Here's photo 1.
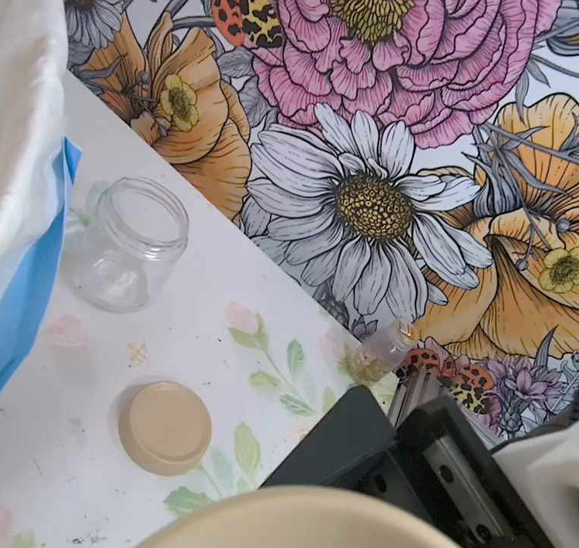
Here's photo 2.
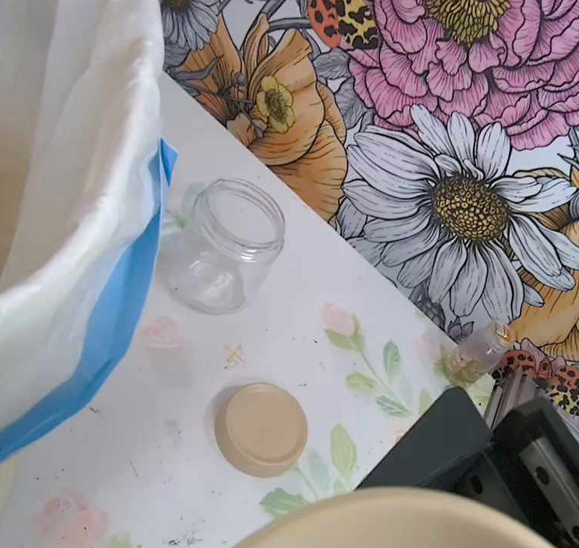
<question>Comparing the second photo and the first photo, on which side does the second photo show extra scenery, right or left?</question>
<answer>Left.</answer>
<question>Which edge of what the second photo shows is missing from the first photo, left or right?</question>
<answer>Left.</answer>
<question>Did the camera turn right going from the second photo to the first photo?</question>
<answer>Yes.</answer>
